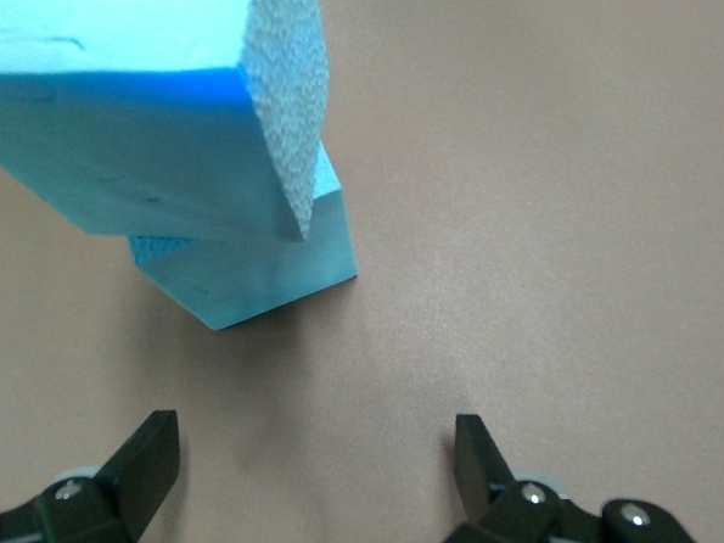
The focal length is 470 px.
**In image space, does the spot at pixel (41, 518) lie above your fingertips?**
no

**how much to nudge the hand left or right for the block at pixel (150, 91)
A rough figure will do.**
left by 0.02 meters

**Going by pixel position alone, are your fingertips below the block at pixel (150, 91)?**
yes

